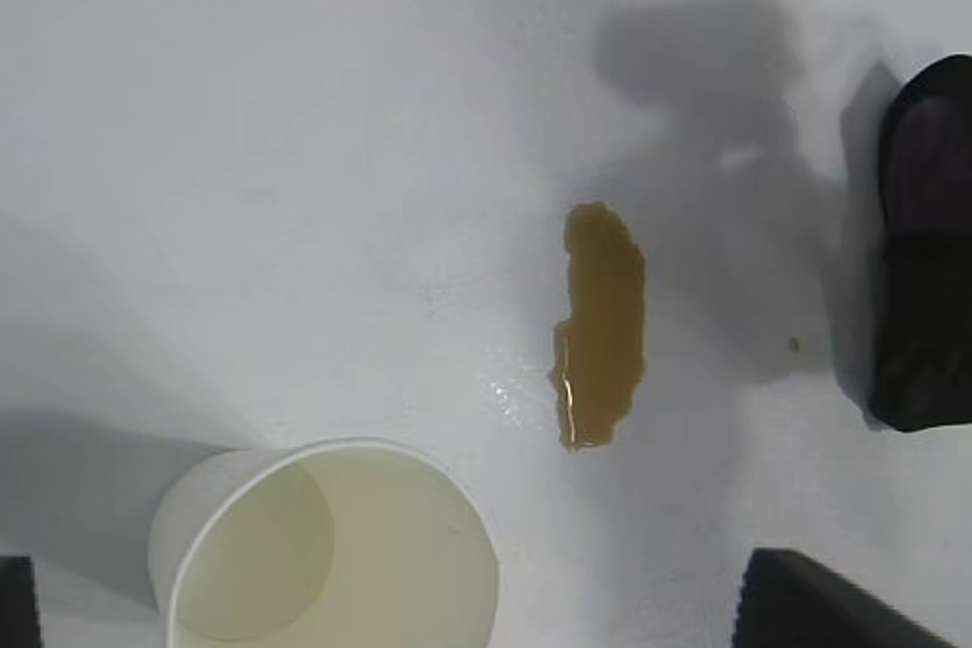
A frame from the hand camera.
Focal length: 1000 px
Give me the longest visible dimension of the amber stain. Answer: 7.4cm
I want to know how far the amber stain is from the camera. Answer: 30.9cm
